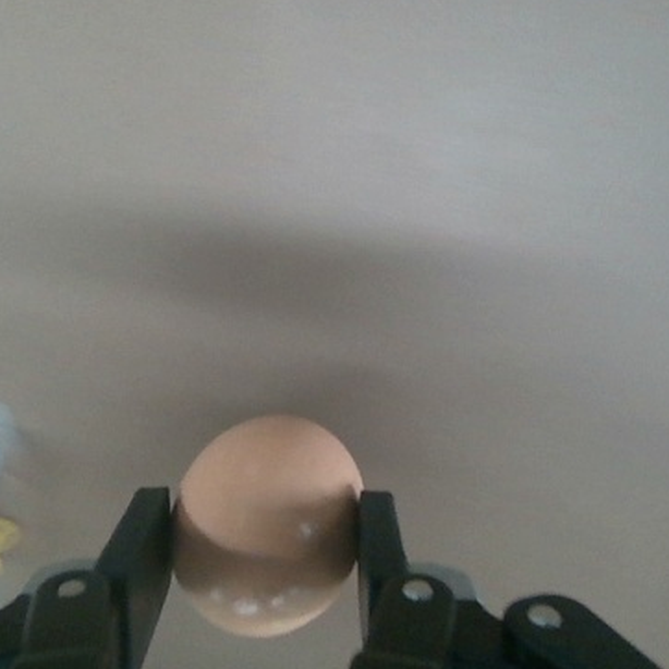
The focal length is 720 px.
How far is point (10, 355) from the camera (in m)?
0.33
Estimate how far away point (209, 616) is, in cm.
14.8
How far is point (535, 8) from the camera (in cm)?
29.5
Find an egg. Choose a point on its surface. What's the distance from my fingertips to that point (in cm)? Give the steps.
Where the fingertips would meet: at (267, 533), depth ~ 16.4 cm
Egg: at (267, 496), depth ~ 14.9 cm
Forward = object depth - fingertip depth = 14.9 - 16.4 = -1.5 cm
Right of the fingertips ~ 0.1 cm
Down from the fingertips ~ -1.3 cm
Total distance = sqrt(forward**2 + right**2 + down**2) = sqrt((-1.5)**2 + 0.1**2 + (-1.3)**2) = 2.0 cm
